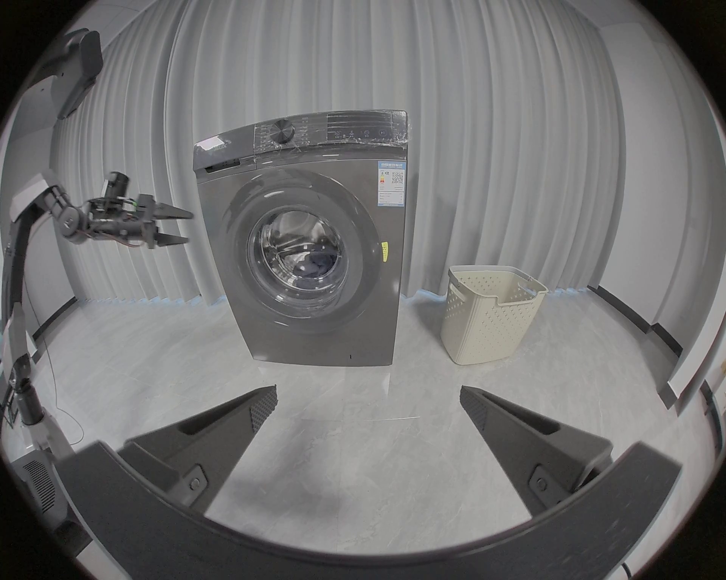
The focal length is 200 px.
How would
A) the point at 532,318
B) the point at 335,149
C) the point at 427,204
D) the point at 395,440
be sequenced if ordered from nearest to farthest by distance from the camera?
the point at 335,149
the point at 395,440
the point at 532,318
the point at 427,204

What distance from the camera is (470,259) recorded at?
1.120m

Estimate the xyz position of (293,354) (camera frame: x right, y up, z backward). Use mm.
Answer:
(-277, -258, -731)

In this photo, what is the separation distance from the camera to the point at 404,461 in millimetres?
444

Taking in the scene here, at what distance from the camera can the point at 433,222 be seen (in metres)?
1.060

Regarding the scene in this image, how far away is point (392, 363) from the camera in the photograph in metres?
0.791

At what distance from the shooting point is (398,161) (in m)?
0.419

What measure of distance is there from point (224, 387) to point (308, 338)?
0.429 meters

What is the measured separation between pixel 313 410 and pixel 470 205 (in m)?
1.262

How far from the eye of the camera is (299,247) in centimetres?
62.7

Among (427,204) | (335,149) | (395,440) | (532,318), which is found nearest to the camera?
(335,149)

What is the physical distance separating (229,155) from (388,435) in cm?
92.3

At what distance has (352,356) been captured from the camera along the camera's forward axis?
729 mm

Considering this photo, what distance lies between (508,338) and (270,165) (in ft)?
3.330

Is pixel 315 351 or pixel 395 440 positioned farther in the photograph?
pixel 315 351

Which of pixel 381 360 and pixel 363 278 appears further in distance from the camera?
pixel 381 360

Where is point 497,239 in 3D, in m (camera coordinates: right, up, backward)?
(0.843, 0.310, -1.073)

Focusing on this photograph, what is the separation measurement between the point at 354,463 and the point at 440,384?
421 mm

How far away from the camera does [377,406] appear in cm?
61.8

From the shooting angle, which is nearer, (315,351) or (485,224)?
(315,351)

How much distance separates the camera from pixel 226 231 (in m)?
0.501

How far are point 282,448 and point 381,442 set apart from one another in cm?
30.5

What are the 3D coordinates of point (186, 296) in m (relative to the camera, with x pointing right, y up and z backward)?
(-1.326, -0.060, -1.158)
